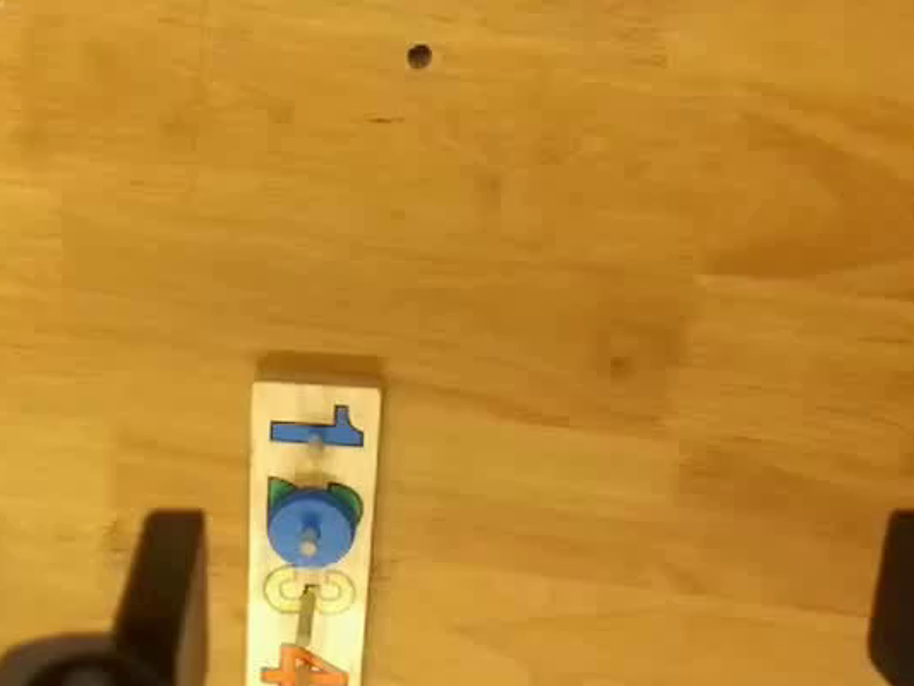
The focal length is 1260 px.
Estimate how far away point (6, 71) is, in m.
0.473
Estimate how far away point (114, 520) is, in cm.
56.5
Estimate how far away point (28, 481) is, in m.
0.558
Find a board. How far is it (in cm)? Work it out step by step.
Location: (340, 628)
Edge pixels: (249, 564), (371, 571)
Apparent size = sqrt((371 - 249)^2 + (571 - 564)^2) = 122 px
Actual size: about 5.4 cm
Distance = focal length * actual size / apparent size = 1260 * 5.4 / 122 = 55.8 cm
